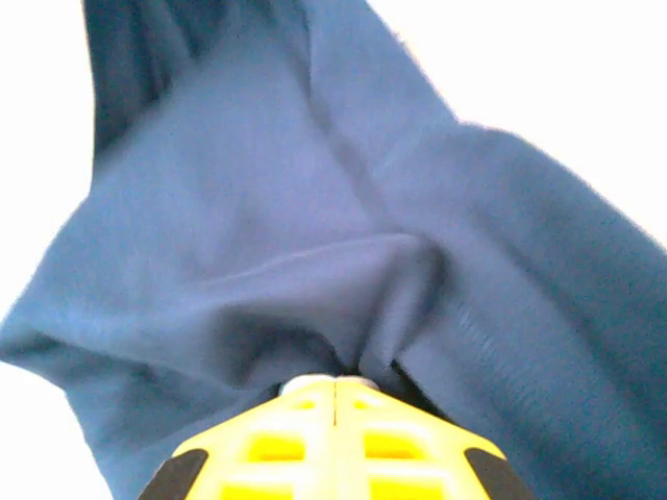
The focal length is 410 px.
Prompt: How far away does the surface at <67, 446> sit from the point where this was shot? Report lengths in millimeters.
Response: 226 mm

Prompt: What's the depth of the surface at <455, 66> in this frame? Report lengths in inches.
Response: 12.7 in

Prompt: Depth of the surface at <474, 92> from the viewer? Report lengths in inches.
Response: 12.2 in

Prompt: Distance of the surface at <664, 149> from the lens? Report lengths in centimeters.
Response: 28.4 cm

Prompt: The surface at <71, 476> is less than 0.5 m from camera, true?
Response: yes

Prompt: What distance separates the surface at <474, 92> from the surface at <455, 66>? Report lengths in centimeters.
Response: 3.0 cm

